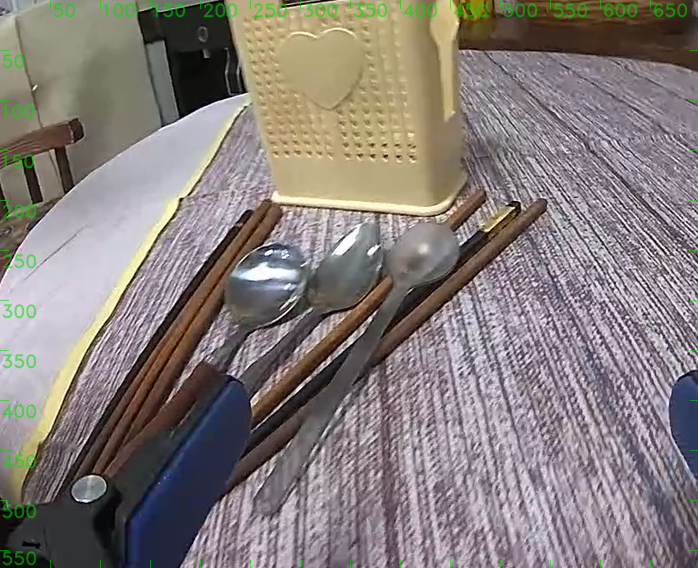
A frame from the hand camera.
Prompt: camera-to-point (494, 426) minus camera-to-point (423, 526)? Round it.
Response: 3 cm

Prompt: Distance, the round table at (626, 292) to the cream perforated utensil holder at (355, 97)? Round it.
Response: 18 cm

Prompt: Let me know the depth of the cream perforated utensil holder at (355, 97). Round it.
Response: 29 cm

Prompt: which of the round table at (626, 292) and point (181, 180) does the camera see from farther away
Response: Point (181, 180)

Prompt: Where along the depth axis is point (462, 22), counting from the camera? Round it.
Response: 104 cm

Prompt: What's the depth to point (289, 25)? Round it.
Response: 28 cm

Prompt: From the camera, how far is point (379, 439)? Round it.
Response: 18 cm

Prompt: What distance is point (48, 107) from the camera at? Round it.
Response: 90 cm

